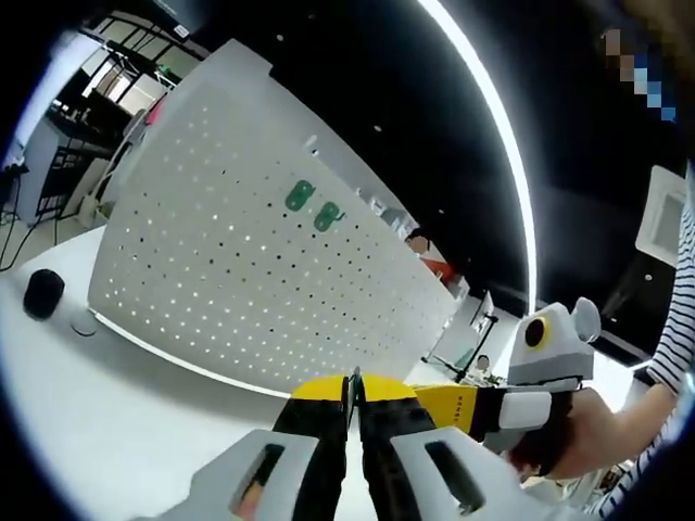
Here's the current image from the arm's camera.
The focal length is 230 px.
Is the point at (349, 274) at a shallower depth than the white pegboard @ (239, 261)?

no

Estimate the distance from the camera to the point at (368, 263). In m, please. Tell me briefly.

Roughly 0.388 m.

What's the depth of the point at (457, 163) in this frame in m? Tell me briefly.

Roughly 2.287 m.

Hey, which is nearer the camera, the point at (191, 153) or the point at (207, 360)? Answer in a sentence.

The nearer one is the point at (191, 153).

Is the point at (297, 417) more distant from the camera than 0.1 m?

no

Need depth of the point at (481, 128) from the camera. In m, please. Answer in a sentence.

It's 1.696 m away.

